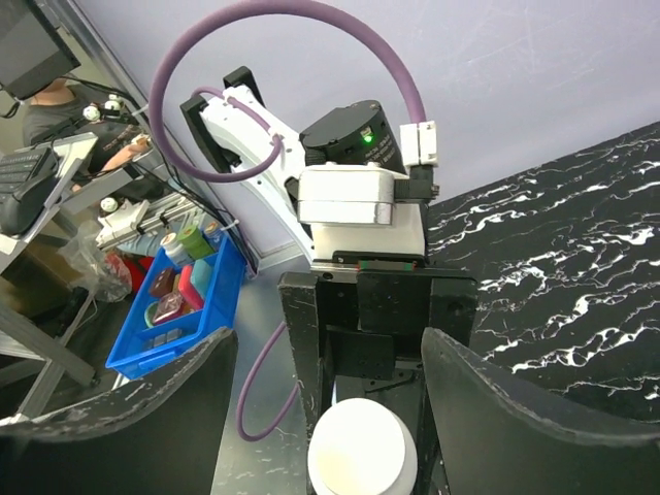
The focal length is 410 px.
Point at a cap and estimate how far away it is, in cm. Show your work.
Position in the image: (363, 450)
Edges: (309, 446), (415, 446)
Apparent size = 415 − 309 = 106 px
Actual size ≈ 4.4 cm
Depth = focal length × actual size ÷ apparent size = 410 × 4.4 ÷ 106 = 17.0 cm
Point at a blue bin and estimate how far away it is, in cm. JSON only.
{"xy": [186, 299], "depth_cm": 69.5}
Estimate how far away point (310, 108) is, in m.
0.70
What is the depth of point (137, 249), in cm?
127.7
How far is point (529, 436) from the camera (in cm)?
7.0
